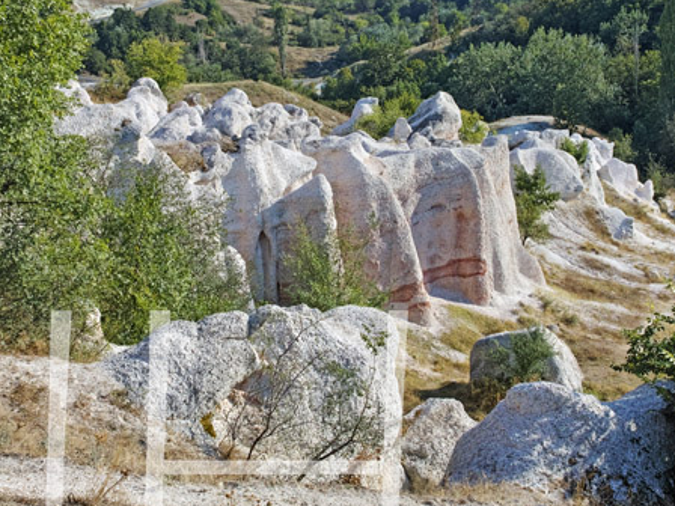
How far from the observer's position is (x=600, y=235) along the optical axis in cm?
4128

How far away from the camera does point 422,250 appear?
101 ft

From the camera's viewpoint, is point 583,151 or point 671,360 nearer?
point 671,360

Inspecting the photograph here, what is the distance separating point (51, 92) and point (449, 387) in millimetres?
13990

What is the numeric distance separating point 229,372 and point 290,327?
5.32 ft

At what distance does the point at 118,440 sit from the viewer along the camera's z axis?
1101 cm

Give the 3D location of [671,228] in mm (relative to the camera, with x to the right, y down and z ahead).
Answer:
(19474, -1464, 46190)

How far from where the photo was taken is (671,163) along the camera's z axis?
59620 mm

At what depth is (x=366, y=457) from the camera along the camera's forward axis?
1284 centimetres

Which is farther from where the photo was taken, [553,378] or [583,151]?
[583,151]

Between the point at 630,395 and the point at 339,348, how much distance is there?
209 inches

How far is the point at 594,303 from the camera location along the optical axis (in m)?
34.1

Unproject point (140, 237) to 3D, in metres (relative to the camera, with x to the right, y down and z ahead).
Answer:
(-4.14, -0.32, 17.86)

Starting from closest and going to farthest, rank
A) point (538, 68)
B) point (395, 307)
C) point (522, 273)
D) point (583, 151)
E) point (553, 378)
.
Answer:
point (553, 378) < point (395, 307) < point (522, 273) < point (583, 151) < point (538, 68)

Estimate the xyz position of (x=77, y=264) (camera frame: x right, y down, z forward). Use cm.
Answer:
(-424, 20, 1391)

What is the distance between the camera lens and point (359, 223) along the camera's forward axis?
27.1 m

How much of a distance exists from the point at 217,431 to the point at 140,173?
971cm

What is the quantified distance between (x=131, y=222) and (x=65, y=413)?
7.36 m

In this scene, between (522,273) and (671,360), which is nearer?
(671,360)

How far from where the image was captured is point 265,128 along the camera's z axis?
42.4m

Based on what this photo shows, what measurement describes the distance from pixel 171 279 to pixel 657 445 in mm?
10332

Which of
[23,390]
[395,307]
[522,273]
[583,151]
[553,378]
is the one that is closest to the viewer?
[23,390]

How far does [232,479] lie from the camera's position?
10.1 metres
